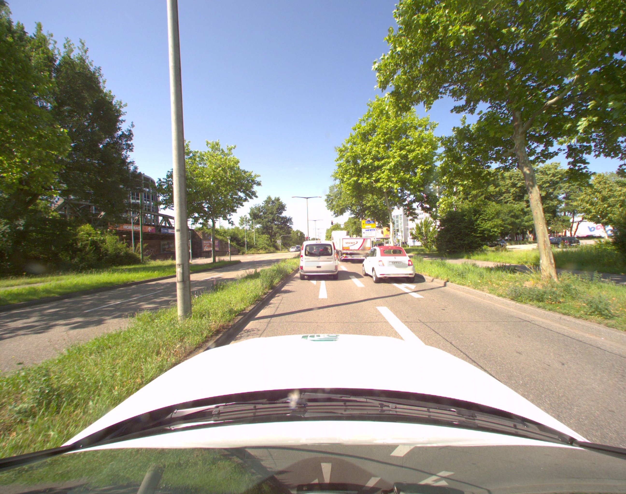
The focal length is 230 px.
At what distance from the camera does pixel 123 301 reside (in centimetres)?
774

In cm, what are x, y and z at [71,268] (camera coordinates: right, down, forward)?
(-2121, 195, 2022)

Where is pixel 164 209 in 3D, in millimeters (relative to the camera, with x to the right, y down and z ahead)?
(-14932, -3533, 22835)

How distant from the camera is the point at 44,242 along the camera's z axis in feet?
58.0

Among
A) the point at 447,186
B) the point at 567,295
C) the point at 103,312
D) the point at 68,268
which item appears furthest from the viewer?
the point at 68,268

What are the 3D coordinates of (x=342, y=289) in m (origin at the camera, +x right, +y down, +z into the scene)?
(0.89, 1.51, 8.23)

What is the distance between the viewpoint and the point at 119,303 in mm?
7367

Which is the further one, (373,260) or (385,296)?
(373,260)

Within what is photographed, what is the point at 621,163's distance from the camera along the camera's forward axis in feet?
21.5

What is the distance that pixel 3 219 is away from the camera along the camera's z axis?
16450 millimetres

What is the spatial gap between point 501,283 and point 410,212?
58.6 feet

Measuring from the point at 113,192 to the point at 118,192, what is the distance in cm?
30

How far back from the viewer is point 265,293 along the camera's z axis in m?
6.81

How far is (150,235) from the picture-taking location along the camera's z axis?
46.0 m

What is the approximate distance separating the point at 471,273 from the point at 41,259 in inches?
1166

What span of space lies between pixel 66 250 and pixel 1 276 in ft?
20.9

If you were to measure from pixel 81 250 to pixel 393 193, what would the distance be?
98.1ft

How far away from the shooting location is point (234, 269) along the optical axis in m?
19.3

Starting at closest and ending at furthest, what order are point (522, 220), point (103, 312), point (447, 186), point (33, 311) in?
point (103, 312), point (33, 311), point (447, 186), point (522, 220)

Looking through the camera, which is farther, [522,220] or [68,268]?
[522,220]

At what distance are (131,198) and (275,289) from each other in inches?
885

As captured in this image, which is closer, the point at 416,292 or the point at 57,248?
the point at 416,292

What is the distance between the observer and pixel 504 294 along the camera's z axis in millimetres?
5995
